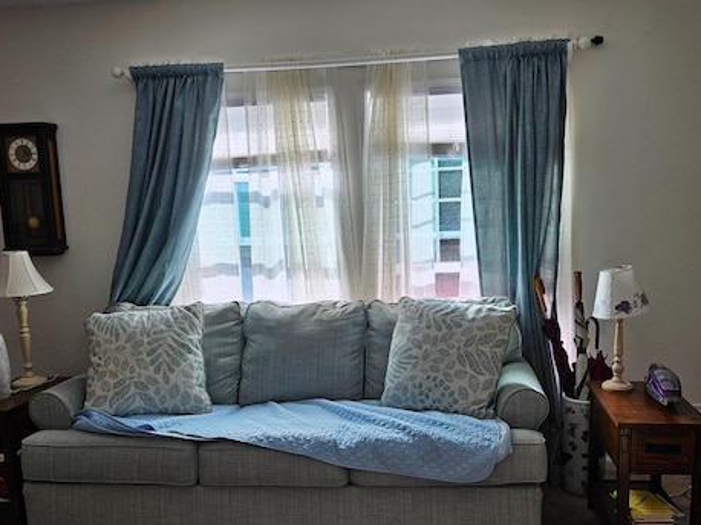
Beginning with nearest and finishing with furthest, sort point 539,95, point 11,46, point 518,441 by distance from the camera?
point 518,441 → point 539,95 → point 11,46

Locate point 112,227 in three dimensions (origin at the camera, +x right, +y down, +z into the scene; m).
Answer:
(-1.23, -0.18, 3.02)

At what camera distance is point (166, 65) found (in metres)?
2.84

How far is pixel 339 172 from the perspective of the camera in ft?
9.19

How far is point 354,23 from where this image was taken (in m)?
2.80

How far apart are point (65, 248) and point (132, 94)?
865mm

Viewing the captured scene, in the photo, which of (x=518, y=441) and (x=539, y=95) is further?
(x=539, y=95)

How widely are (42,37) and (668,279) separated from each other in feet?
10.8

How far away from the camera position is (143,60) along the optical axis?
2946 millimetres

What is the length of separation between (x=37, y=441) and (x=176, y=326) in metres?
0.67

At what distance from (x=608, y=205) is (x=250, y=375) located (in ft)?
6.01

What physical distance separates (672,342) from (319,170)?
1891 mm

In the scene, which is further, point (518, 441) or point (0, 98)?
point (0, 98)

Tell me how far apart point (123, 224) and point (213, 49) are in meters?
0.98

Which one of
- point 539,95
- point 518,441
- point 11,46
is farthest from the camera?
point 11,46

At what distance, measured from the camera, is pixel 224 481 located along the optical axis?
205 centimetres

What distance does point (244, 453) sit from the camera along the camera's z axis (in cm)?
203

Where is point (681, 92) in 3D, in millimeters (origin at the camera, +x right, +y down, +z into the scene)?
(1505, -769, 2572)

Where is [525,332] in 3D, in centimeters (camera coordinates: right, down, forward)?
(81, 33, 260)

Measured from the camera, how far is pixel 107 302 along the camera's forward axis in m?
3.06

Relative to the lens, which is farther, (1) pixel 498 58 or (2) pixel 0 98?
(2) pixel 0 98

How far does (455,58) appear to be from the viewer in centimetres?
270

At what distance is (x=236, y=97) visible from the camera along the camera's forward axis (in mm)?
2889
